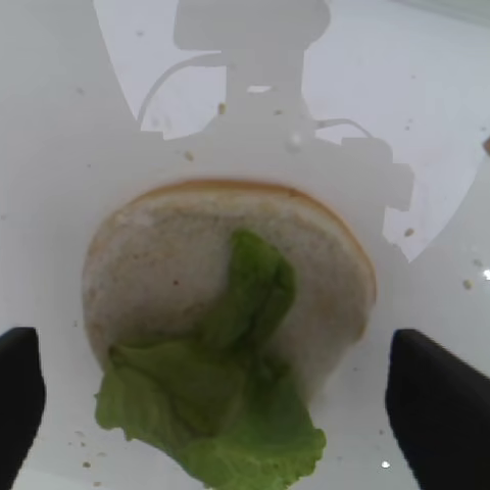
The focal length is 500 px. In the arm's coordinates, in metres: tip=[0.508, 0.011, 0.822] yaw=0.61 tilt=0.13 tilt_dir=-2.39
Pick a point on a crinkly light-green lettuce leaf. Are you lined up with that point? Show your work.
Crinkly light-green lettuce leaf: pixel (219, 403)
Where the gripper would land: (225, 316)
Offset right in the image ~ 0.000 m
Offset up in the image ~ -0.021 m
Image right, in the arm's axes = (cos(yaw), sin(yaw)) = (cos(0.61), sin(0.61)) = (0.820, 0.573)
Image up, in the arm's axes = (-sin(yaw), cos(yaw)) = (-0.573, 0.820)
Move = offset right * image right + offset up * image up = 0.000 * (0.820, 0.573) + (-0.021) * (-0.573, 0.820) = (0.012, -0.017) m
New position = tip + move = (0.508, 0.011) + (0.012, -0.017) = (0.520, -0.006) m
Distance to move = sqrt(0.012**2 + (-0.017)**2) = 0.021 m
Lined up (within 0.02 m)? 0.021 >= 0.02, so no
